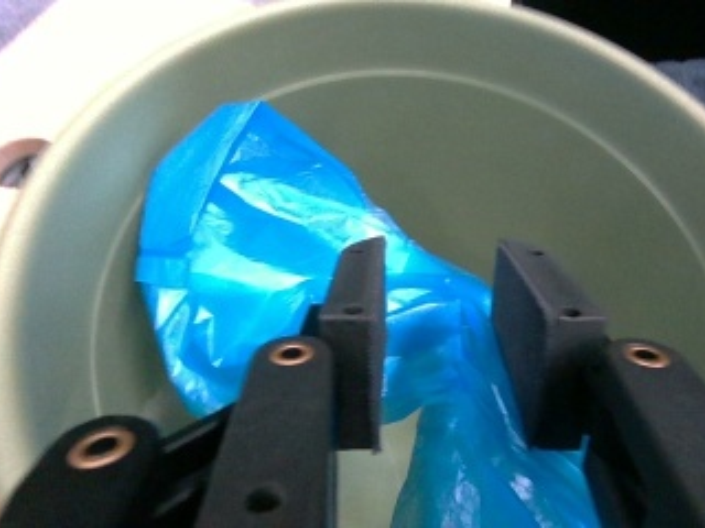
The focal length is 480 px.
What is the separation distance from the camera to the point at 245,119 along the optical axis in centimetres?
16.4

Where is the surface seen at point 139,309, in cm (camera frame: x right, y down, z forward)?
(-6.6, 1.4, 15.6)

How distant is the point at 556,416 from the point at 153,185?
0.425 ft

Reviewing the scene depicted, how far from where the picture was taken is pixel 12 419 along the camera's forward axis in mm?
97

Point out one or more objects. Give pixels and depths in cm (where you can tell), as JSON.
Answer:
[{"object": "green bin", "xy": [635, 166], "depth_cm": 17.4}, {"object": "blue bag", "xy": [261, 265]}]

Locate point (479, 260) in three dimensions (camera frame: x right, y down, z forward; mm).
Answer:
(65, -2, 240)

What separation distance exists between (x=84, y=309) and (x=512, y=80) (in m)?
0.171

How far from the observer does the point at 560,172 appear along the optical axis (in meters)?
0.200

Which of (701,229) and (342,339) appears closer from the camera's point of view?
(342,339)

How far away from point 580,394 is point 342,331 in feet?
0.135

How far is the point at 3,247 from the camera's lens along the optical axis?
115 mm

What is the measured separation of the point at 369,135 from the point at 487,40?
6.2cm

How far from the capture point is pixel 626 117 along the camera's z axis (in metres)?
0.171

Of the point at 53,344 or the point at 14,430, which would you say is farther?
the point at 53,344

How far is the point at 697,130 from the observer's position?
15.2 centimetres

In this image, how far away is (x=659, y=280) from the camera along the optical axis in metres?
0.173

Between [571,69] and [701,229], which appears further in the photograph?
[571,69]

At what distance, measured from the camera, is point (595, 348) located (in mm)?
74
